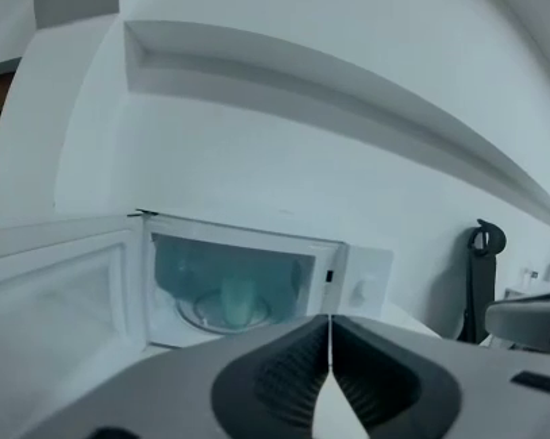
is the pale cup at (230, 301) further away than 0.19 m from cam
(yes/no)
yes
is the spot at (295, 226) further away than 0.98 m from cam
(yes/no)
no
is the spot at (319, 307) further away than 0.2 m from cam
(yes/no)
yes
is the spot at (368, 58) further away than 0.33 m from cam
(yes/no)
yes
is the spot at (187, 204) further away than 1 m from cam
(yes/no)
no
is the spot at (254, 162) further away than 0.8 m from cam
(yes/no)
no
